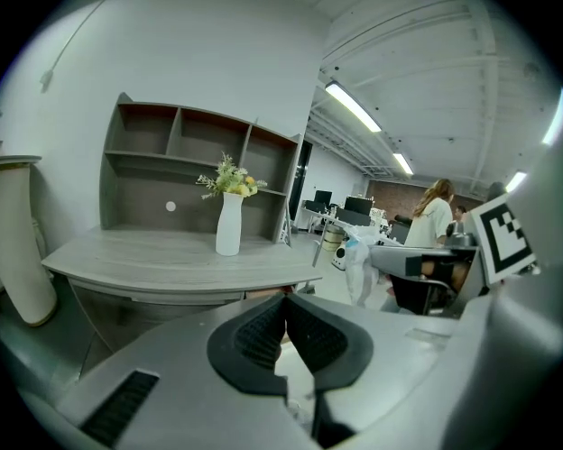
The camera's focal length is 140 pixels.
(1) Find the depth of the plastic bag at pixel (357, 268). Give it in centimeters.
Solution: Somewhere near 15.4 cm.
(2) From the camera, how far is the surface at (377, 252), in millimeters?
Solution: That's 144 mm.
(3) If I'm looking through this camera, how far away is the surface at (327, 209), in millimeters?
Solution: The camera is 3226 mm from the surface at (327, 209).
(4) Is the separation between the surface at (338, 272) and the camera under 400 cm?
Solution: yes
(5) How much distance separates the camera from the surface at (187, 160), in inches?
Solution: 18.0 in from the camera.
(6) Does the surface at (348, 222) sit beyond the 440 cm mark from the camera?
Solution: no
